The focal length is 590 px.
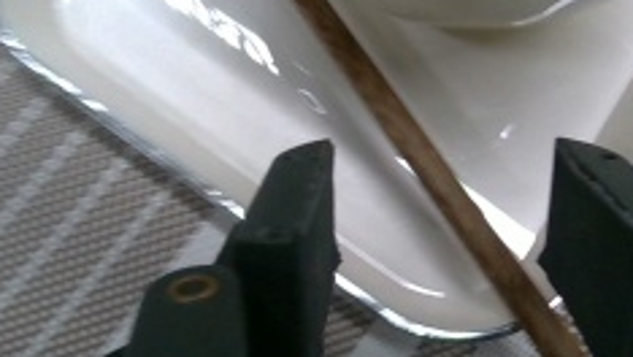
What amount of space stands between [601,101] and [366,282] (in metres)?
0.075

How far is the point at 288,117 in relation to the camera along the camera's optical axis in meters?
0.145

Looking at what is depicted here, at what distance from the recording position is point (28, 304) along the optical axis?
0.142 m

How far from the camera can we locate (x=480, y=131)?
0.141 m

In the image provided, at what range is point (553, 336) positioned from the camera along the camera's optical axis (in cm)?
10.4

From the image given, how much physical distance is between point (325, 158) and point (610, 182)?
0.045 meters

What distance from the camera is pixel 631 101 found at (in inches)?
5.43

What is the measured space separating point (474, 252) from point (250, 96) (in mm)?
66

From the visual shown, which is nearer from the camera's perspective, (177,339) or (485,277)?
(177,339)

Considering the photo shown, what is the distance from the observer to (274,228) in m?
0.077

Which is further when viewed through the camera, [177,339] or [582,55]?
[582,55]

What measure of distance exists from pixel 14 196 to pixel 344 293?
0.081 meters

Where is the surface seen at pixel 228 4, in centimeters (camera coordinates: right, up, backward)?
(-2.2, 4.4, -15.2)

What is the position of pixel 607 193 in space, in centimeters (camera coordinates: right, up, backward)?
(4.2, -0.2, -8.0)

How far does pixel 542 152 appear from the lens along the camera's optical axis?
139 mm

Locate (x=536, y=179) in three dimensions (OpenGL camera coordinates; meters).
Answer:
(0.054, 0.000, -0.138)

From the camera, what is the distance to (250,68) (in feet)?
0.486

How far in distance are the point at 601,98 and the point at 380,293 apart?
7.4 centimetres

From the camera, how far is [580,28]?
0.145 metres

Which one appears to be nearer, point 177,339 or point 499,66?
point 177,339

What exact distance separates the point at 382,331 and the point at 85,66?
0.314ft
